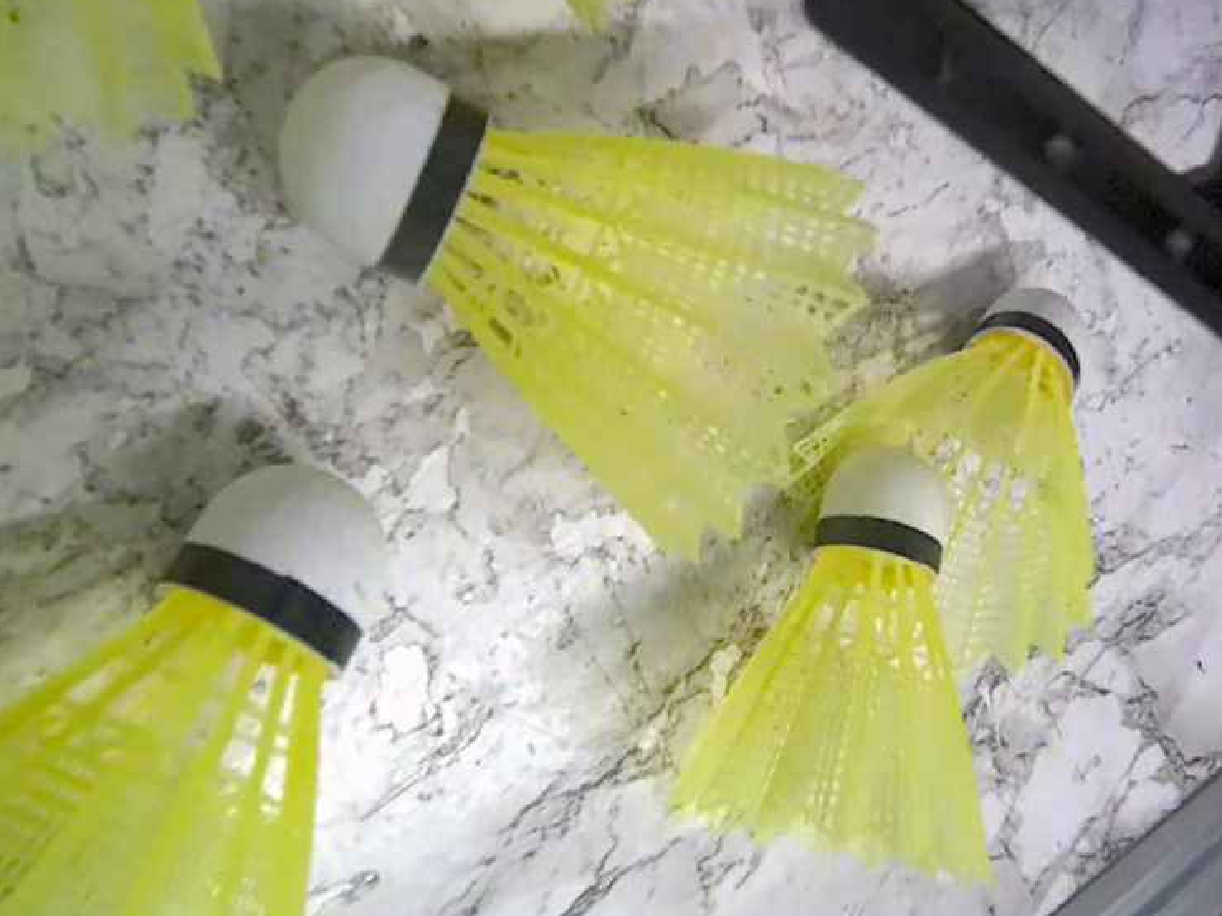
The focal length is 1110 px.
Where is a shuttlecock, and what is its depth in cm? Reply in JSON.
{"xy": [827, 753], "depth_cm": 18.9}
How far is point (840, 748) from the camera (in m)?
0.19
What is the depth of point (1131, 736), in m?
0.33
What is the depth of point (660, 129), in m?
0.20
